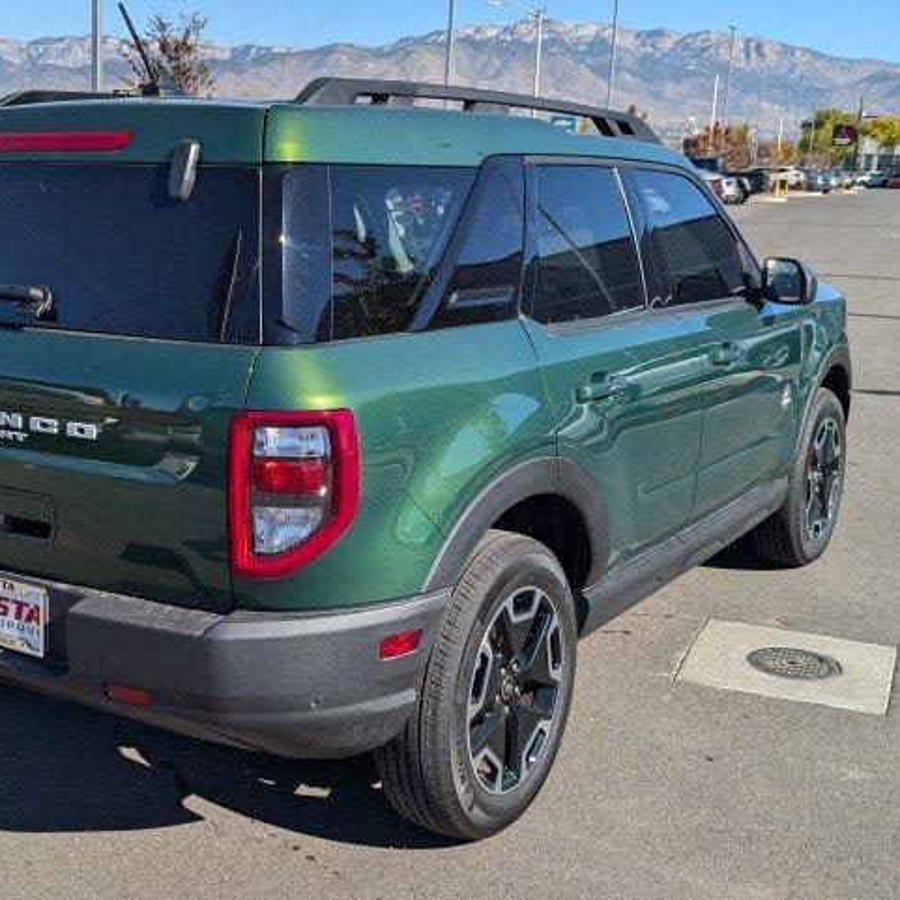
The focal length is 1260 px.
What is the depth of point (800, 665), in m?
4.746
